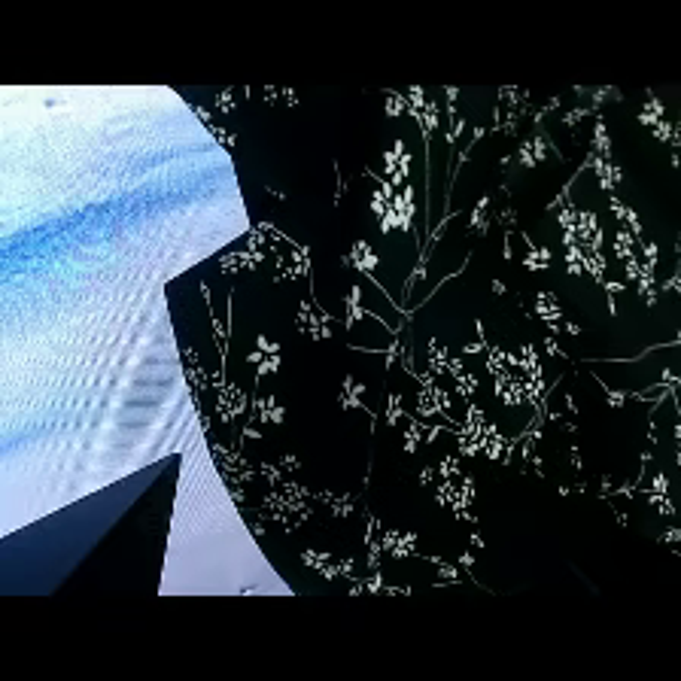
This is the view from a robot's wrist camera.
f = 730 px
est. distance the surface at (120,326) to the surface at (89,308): 10 millimetres.
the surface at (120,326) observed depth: 183 millimetres.
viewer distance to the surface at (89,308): 177 millimetres.
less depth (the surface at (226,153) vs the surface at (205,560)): The surface at (226,153).
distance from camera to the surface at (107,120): 167 millimetres.
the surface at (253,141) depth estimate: 182 millimetres.
